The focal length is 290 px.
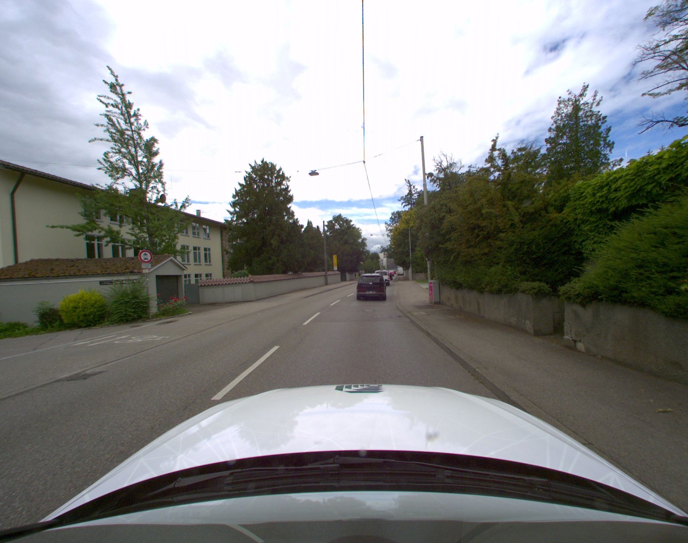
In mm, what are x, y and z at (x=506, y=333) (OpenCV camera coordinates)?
(3726, 1396, 6428)

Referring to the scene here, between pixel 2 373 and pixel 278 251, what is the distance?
77.4 feet

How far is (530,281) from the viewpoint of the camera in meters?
6.46

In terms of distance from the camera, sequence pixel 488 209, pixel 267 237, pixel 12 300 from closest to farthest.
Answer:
pixel 488 209 → pixel 12 300 → pixel 267 237

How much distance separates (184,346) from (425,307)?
910cm

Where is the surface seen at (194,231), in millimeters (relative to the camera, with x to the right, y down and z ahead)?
(-16496, -4333, 32844)

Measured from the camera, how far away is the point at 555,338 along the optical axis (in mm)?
5756

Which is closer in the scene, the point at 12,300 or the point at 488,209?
the point at 488,209

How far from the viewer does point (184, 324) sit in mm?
11849

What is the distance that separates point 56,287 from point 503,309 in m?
17.7

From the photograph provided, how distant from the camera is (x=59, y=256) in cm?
1933

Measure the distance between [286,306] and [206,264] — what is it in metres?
21.5

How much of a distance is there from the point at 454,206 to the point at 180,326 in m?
10.9

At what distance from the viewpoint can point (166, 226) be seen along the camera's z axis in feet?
70.5

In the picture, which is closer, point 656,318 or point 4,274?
point 656,318

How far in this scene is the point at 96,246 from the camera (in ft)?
71.3

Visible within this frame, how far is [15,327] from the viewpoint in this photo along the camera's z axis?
12378 millimetres

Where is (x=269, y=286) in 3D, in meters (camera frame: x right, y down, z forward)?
(-6.04, 1.21, 23.78)

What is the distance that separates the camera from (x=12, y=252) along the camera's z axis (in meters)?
17.0

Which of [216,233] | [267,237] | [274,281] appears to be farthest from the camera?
[216,233]

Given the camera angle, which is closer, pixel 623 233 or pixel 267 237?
pixel 623 233

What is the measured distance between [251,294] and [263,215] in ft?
34.6

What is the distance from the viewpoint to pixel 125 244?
20.3 metres
